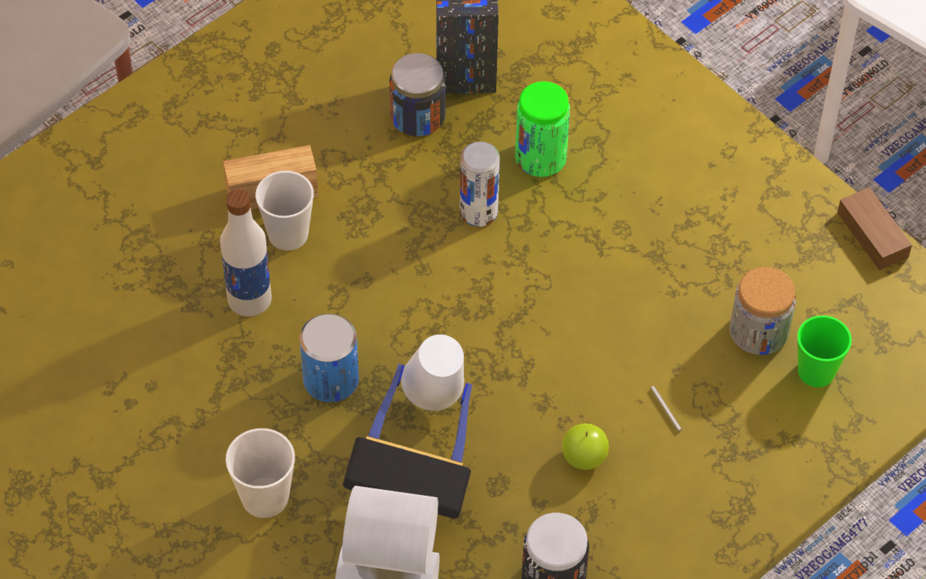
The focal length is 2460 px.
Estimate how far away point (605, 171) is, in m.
3.472
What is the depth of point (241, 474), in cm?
315.6
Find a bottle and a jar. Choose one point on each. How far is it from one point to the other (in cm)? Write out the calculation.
Bottle: pixel (244, 258), depth ~ 321.8 cm
Jar: pixel (417, 94), depth ~ 342.3 cm
Difference in the image plane ~ 32.1 cm
Depth difference = 342.3 - 321.8 = 20.5 cm
Total distance = sqrt(difference in the image plane**2 + depth difference**2) = sqrt(32.1**2 + 20.5**2) = 38.1 cm
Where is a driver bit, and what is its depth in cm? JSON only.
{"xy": [665, 409], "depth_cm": 324.8}
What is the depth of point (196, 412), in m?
3.248
